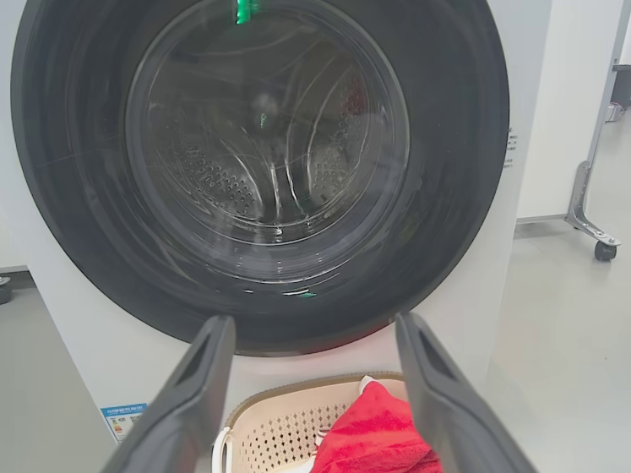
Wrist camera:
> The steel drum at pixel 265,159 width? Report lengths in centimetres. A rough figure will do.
27
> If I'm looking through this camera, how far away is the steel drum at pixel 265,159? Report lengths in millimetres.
463
